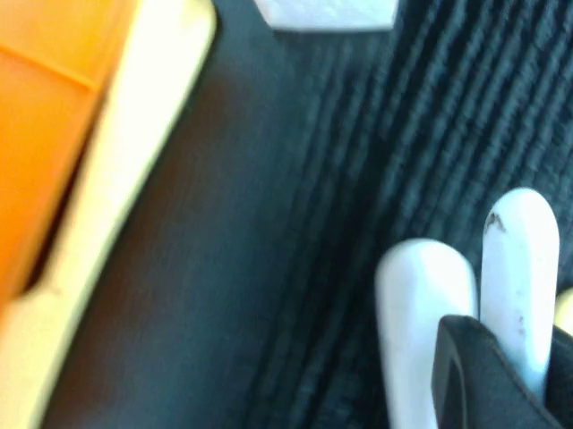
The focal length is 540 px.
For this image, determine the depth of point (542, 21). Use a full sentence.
From the viewpoint of this photo, point (542, 21) is 0.144 m away.
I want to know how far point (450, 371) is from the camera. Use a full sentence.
The camera depth at point (450, 371) is 0.100 m.
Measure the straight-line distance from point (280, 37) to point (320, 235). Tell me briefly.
Straight-line distance, point (280, 37) to point (320, 235): 0.057 m.
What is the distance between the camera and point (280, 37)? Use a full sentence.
Point (280, 37) appears at a camera distance of 0.154 m.
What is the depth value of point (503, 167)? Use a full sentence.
Looking through the camera, point (503, 167) is about 0.144 m away.
